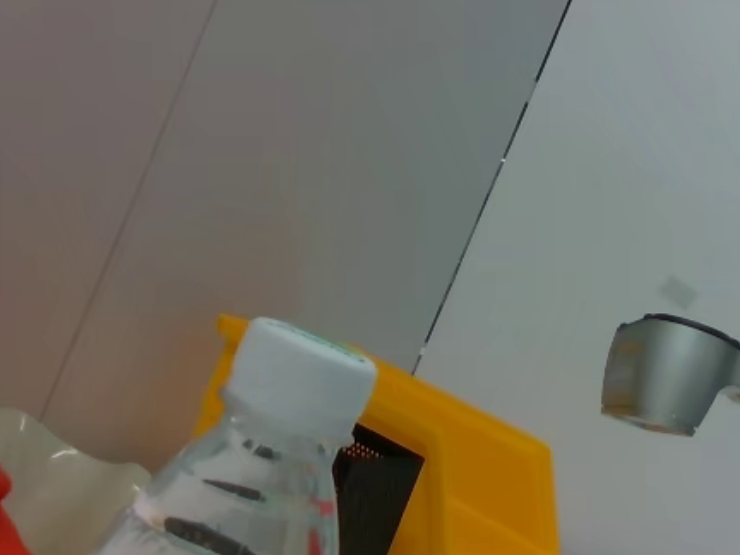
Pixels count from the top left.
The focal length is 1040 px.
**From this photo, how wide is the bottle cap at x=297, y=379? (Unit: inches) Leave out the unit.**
0.8

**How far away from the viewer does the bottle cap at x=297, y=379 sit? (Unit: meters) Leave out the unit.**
0.222

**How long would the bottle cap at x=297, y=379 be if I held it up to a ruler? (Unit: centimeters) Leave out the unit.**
3.1

